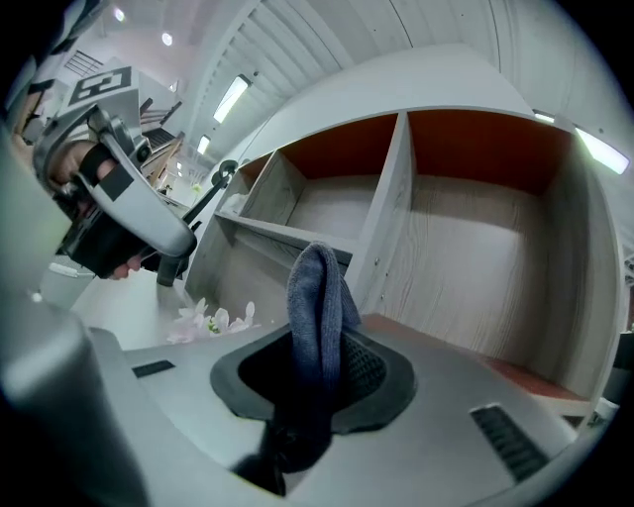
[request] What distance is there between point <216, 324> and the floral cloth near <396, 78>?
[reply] I don't see the floral cloth anywhere in the frame.
